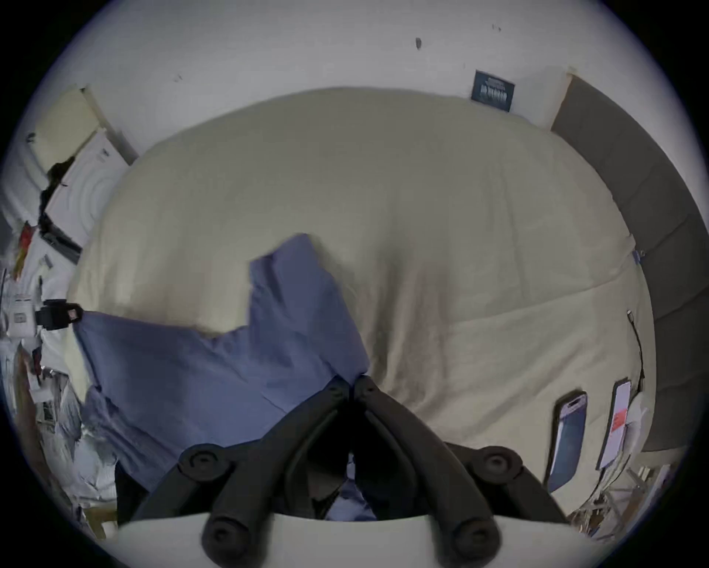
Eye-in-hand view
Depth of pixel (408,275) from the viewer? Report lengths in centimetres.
22.2 cm or so.
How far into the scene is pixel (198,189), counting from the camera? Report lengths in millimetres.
I'd estimate 319 mm.
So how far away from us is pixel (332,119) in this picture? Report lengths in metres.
0.383 m from the camera.
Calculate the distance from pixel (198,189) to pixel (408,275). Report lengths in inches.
It comes to 16.8 in.
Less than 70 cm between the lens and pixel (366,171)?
yes
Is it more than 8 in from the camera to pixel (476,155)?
yes
